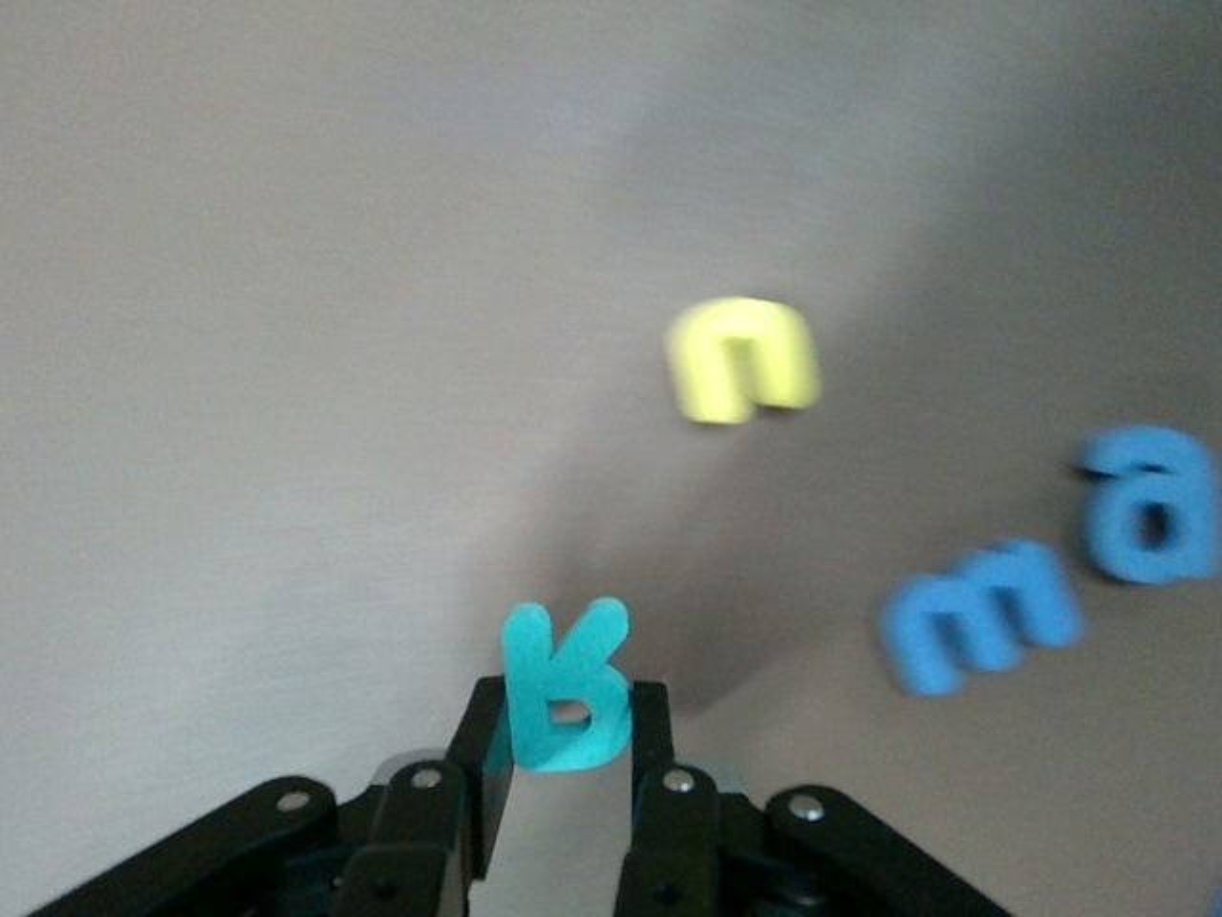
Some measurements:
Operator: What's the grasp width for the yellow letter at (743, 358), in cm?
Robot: 3.2 cm.
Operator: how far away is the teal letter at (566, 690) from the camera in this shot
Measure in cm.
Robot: 14.5 cm.
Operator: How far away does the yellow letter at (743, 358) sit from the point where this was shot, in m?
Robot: 0.162 m.
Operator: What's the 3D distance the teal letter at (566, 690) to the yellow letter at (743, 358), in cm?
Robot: 7.9 cm.
